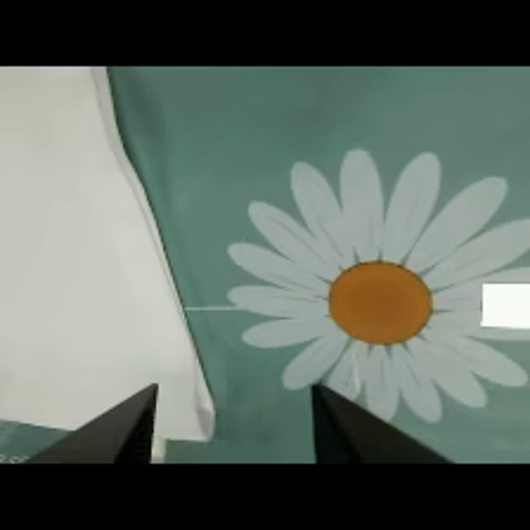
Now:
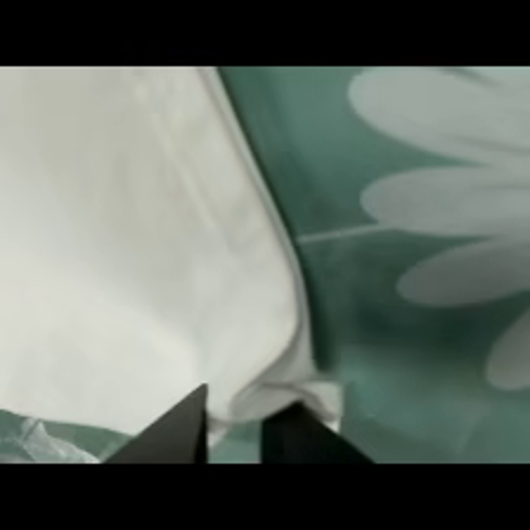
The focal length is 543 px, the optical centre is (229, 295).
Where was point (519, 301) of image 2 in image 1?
[294, 344]
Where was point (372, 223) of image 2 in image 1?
[231, 305]
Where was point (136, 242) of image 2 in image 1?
[78, 297]
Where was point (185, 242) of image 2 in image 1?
[115, 300]
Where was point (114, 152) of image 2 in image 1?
[79, 245]
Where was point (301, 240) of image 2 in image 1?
[191, 306]
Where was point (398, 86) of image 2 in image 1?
[249, 246]
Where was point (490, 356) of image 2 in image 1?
[280, 371]
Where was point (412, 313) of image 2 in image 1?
[245, 348]
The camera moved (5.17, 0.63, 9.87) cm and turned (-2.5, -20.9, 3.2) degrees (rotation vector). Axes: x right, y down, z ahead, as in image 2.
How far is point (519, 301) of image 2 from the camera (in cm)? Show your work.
In image 1: (294, 344)
Lens distortion: small
With the camera's turn undone = (294, 344) rotated by (2.5, 20.9, -3.2) degrees = (516, 314)
Parallax in y = 314 − 301 = 13 px
Pixels from centre = 314 − 295 = 19 px
Depth = (focal length × move down − pixels from centre × move ahead) ÷ parallax = (543 × 0.63 − 19 × 9.87) ÷ 13 = (342.09 − 187.53) ÷ 13 = 154.56 ÷ 13 = 11.9 cm
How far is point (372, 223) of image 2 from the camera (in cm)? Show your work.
In image 1: (231, 305)
Lens distortion: small
With the camera's turn undone = (231, 305) rotated by (2.5, 20.9, -3.2) degrees = (439, 275)
Parallax in x = 439 − 372 = 67 px
Pixels from centre = 439 − 229 = 210 px
Depth = (focal length × move right − pixels from centre × move ahead) ÷ parallax = (543 × 5.17 − 210 × 9.87) ÷ 67 = (2807.31 − 2072.7) ÷ 67 = 734.61 ÷ 67 = 11.0 cm
